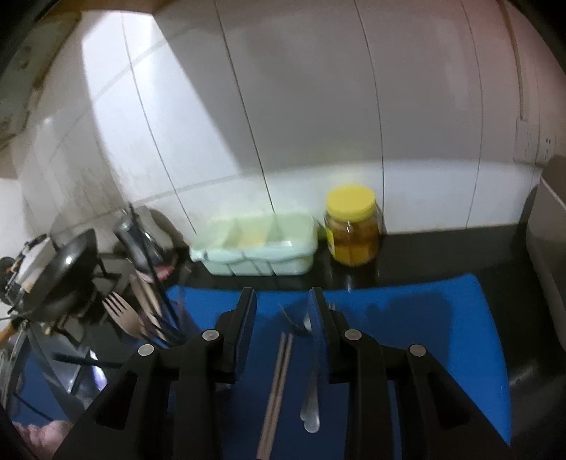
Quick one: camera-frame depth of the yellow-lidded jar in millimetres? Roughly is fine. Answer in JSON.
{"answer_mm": 285}
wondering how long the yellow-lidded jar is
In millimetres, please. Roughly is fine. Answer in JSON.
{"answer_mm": 128}
